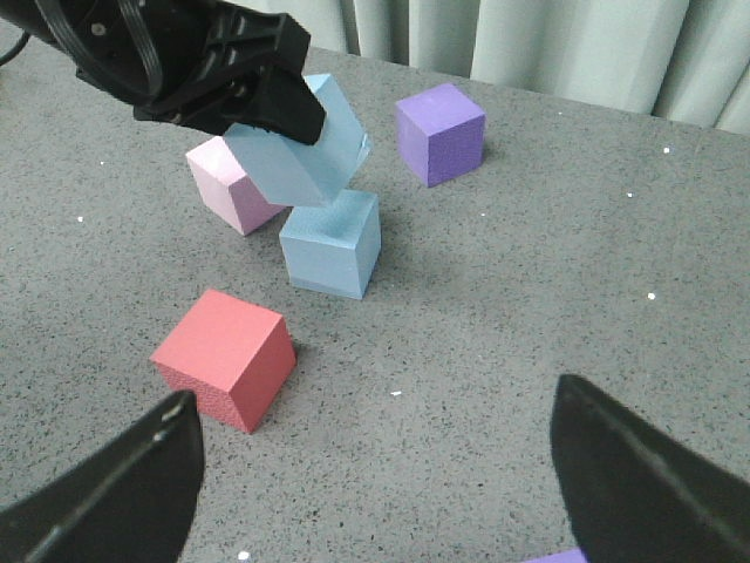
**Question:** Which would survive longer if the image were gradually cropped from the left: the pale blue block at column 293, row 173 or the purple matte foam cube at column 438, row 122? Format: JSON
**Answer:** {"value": "the purple matte foam cube"}

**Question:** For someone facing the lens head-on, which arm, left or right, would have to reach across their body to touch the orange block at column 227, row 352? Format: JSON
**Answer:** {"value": "left"}

